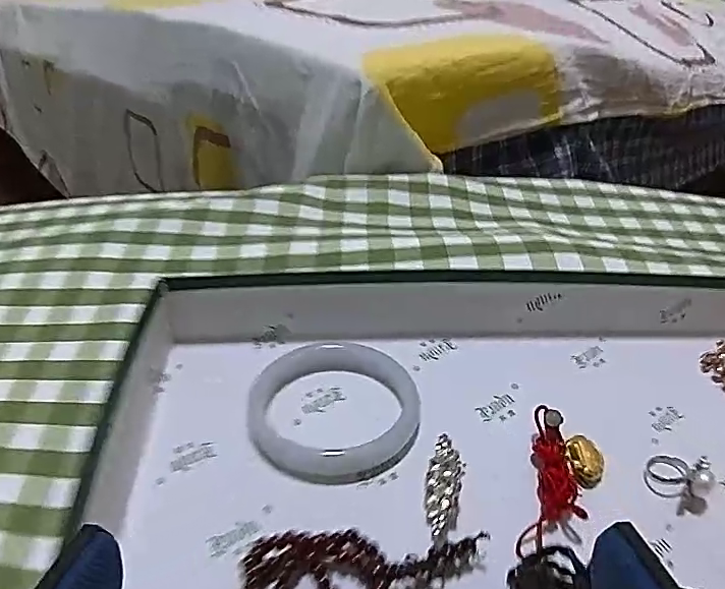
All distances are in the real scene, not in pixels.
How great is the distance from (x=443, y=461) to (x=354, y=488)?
3.6 centimetres

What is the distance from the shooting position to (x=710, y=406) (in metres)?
0.254

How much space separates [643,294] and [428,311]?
106 mm

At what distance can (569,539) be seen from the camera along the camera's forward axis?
0.661 ft

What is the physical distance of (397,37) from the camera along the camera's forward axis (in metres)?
0.522

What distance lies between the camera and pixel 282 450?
0.740 feet

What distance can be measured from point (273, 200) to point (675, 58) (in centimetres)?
70.4

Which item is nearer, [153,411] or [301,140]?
[153,411]

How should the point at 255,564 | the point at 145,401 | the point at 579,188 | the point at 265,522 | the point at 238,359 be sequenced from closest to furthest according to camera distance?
the point at 255,564
the point at 265,522
the point at 145,401
the point at 238,359
the point at 579,188

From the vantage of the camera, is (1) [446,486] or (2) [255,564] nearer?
(2) [255,564]

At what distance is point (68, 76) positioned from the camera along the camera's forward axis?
88.3cm

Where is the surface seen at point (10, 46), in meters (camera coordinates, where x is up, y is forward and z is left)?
(0.569, 1.152, 0.765)

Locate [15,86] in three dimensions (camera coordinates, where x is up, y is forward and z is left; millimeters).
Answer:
(489, 1210, 773)

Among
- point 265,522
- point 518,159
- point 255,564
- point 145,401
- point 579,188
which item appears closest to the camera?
point 255,564

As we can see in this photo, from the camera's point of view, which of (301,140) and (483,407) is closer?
(483,407)

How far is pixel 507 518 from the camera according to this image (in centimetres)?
21.1

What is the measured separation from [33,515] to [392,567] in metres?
0.140

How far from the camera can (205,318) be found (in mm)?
284

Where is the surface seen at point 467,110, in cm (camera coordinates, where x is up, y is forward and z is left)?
(15.3, 49.9, -8.6)

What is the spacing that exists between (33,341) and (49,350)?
0.015 meters

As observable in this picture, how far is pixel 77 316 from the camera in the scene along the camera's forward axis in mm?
310

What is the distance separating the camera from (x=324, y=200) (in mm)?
422

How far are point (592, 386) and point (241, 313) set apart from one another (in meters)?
0.161
